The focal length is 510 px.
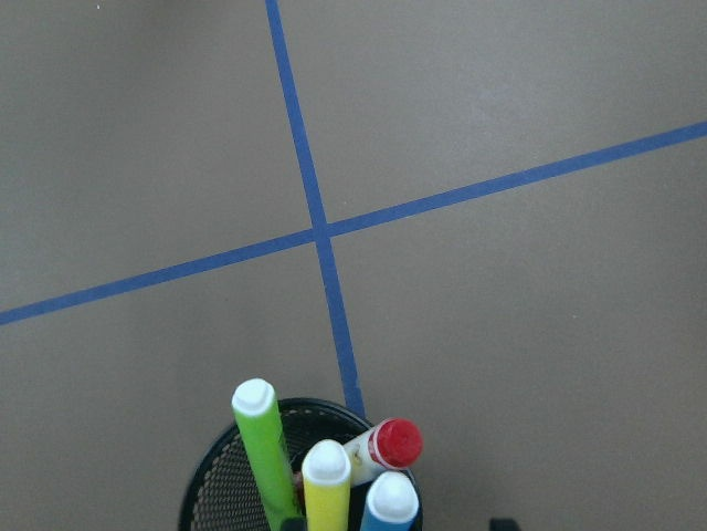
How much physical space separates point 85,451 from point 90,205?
17.9 centimetres

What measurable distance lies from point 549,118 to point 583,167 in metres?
0.043

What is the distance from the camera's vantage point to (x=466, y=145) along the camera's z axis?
0.348m

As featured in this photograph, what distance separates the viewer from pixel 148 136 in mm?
401

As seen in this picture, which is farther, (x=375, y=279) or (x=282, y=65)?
(x=282, y=65)

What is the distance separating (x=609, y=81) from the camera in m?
0.348

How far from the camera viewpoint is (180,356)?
0.325 meters

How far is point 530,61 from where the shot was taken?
14.37 inches

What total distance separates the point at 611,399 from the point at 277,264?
212 millimetres

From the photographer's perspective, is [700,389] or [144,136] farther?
[144,136]

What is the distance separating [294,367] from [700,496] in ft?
0.726

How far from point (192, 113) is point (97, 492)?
0.901 ft

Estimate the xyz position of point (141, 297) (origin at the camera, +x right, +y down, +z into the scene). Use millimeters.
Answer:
(-144, 23, 347)

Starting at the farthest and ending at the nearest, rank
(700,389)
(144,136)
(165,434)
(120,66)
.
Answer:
(120,66) > (144,136) > (165,434) > (700,389)

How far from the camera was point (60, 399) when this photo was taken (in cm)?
32.8

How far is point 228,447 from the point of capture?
202 mm

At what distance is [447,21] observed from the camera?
393 mm

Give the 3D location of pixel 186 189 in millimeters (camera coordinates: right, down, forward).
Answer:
(-123, -54, 375)

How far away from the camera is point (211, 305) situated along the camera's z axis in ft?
1.098

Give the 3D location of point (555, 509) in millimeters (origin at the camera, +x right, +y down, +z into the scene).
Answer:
(102, 124, 258)

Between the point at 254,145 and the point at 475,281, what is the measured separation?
191 millimetres

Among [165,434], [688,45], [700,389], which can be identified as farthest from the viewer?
[688,45]

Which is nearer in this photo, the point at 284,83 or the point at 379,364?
the point at 379,364
